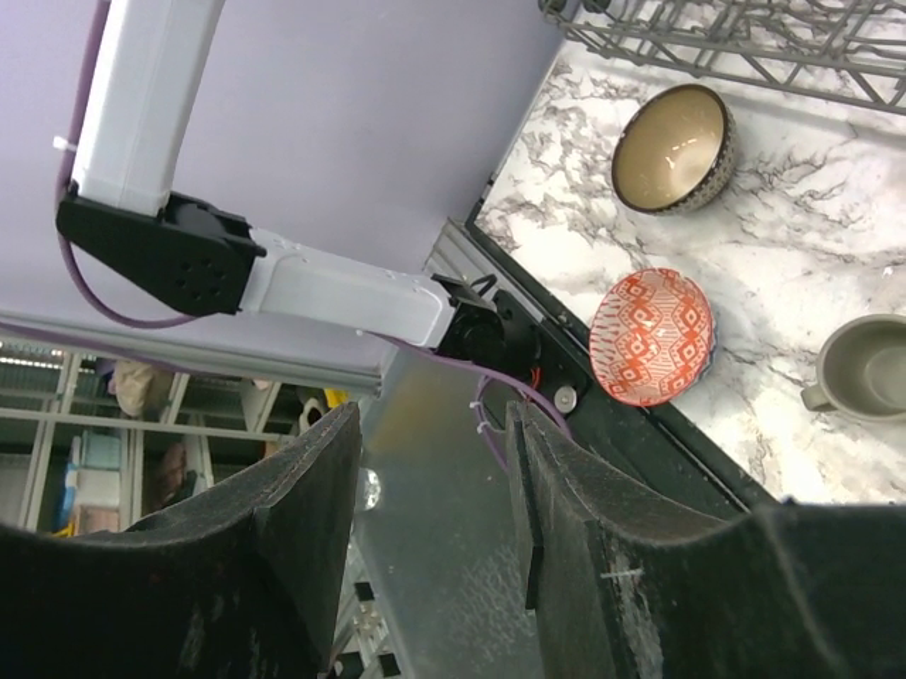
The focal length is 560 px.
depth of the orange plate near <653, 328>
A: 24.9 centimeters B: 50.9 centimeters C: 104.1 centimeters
B
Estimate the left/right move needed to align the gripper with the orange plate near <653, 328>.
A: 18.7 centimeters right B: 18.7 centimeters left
A
